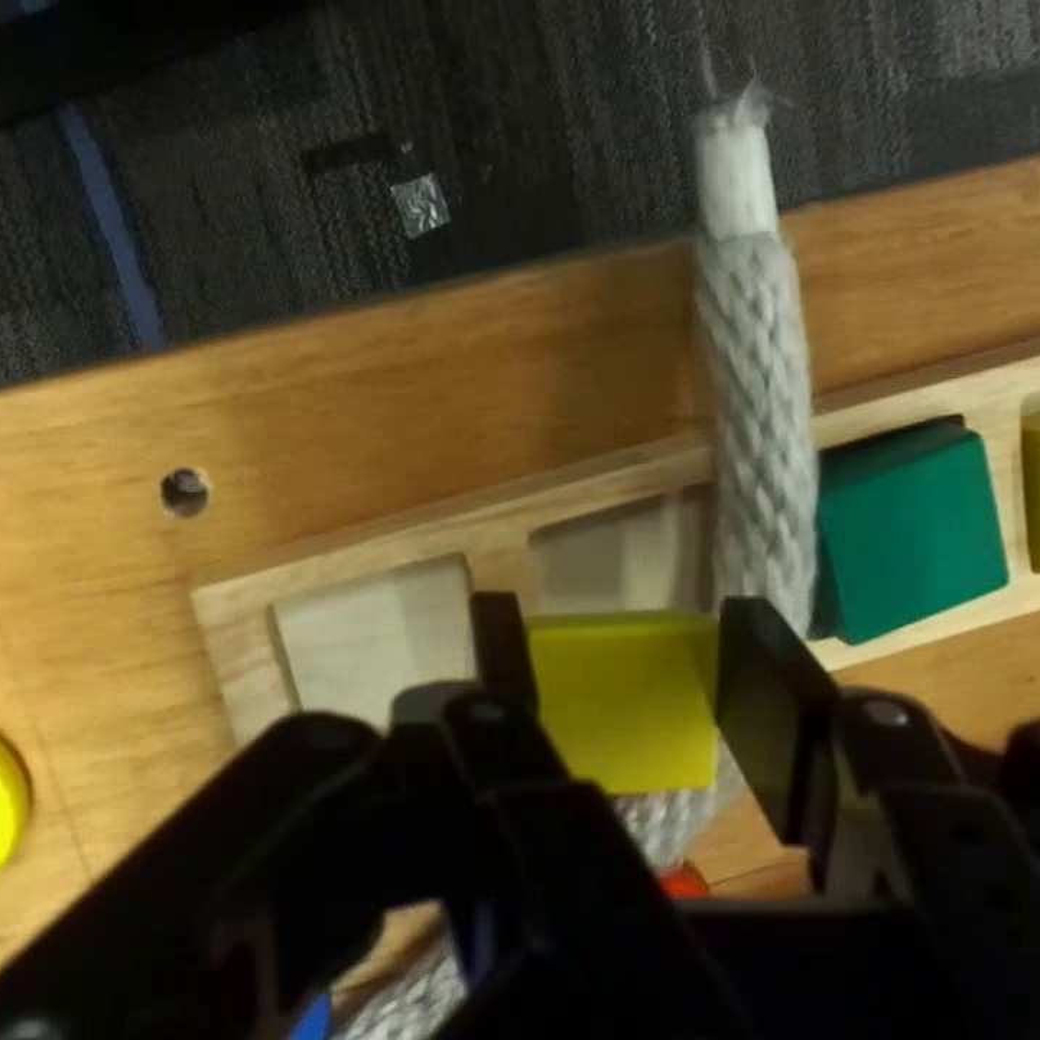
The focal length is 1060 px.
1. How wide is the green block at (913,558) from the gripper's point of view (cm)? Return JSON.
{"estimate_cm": 3}
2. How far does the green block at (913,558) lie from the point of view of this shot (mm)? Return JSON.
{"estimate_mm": 198}
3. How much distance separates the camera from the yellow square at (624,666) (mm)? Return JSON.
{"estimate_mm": 165}
